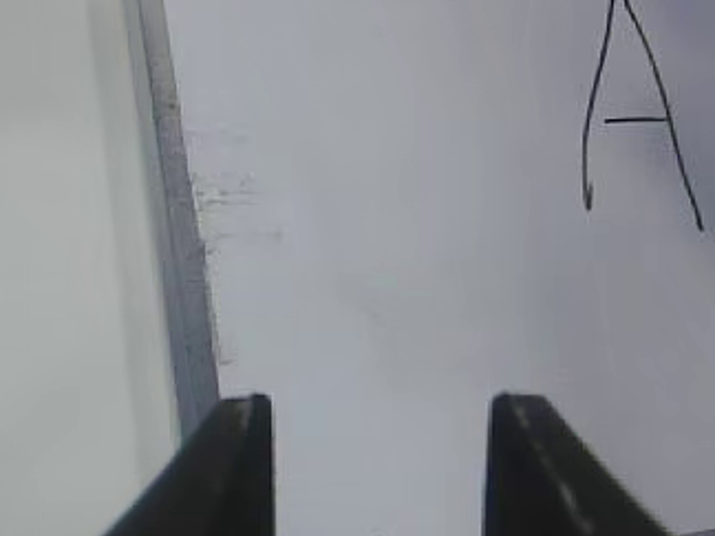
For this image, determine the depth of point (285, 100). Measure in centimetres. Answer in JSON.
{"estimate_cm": 46.9}
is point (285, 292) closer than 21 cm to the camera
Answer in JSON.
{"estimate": false}
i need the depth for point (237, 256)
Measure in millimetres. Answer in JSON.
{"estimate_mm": 440}
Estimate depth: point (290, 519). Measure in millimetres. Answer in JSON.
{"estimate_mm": 407}
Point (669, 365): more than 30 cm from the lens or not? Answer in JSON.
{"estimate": true}
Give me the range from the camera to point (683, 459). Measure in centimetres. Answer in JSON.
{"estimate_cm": 43.9}
